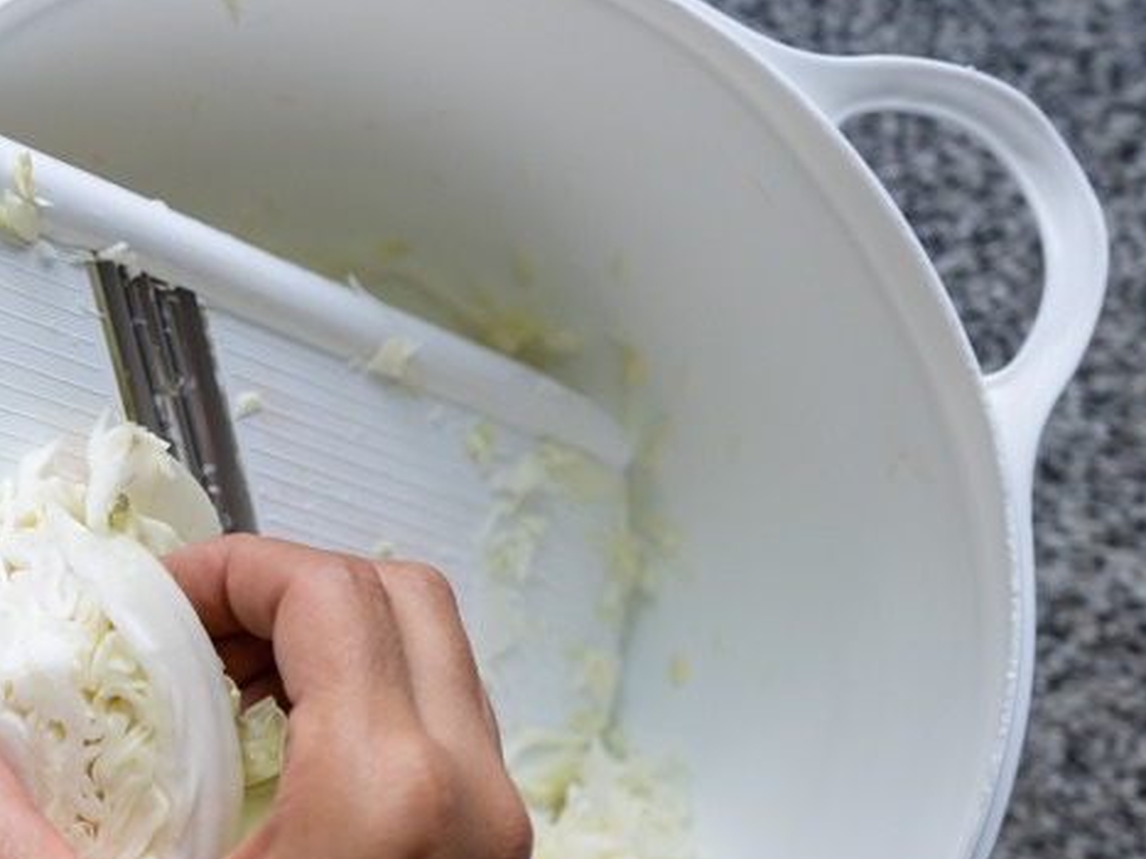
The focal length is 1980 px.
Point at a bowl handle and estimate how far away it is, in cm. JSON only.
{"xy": [1034, 180], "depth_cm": 47.6}
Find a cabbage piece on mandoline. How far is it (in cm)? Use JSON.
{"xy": [87, 654], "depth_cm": 41.4}
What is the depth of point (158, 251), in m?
0.468
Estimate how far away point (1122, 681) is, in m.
0.590
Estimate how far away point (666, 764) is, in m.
0.562
